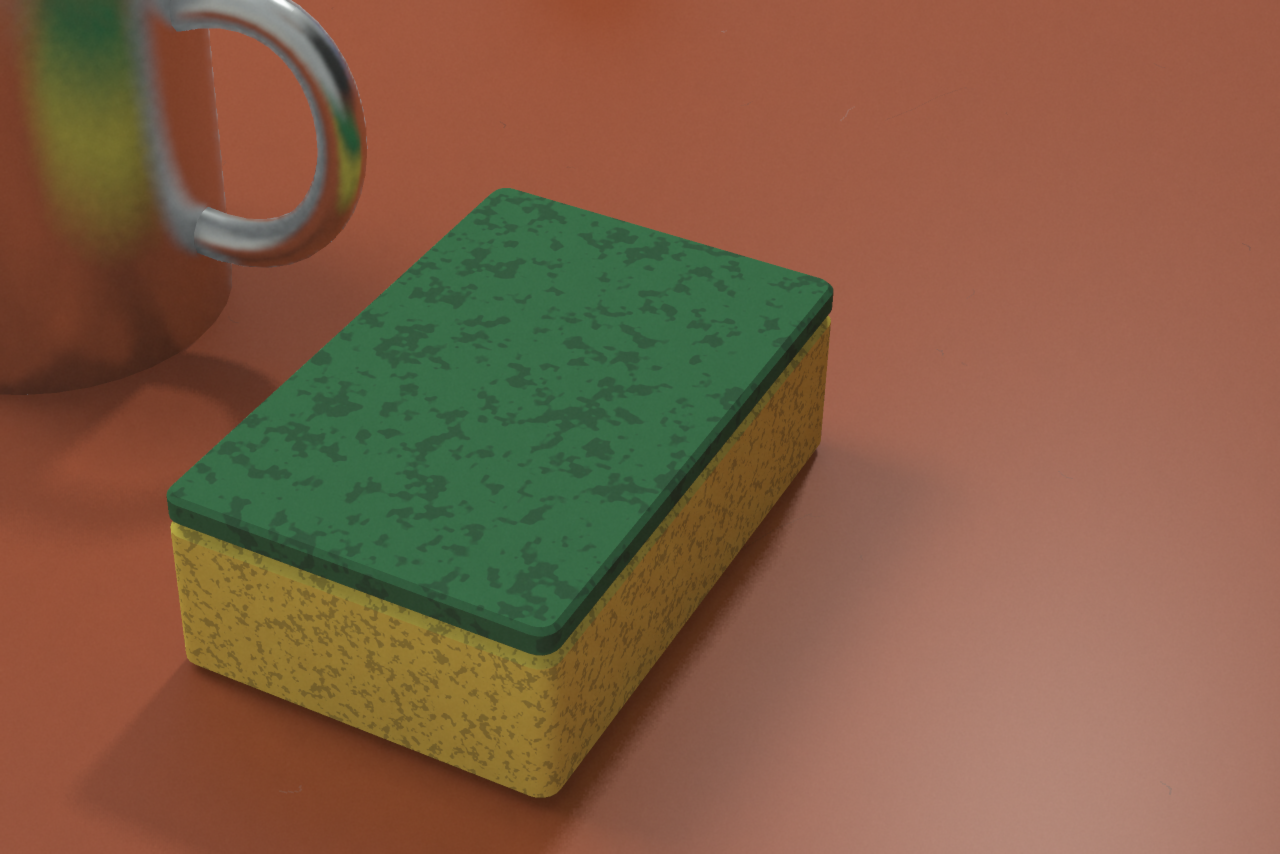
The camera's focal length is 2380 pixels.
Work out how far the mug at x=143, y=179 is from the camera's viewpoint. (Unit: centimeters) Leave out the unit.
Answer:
46.6
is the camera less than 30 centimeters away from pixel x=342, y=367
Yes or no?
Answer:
No
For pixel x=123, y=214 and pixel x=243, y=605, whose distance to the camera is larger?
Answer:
pixel x=123, y=214
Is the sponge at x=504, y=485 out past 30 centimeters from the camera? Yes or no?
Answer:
Yes
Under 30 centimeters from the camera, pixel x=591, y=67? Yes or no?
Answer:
No
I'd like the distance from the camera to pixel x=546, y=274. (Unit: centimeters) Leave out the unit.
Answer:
45.1
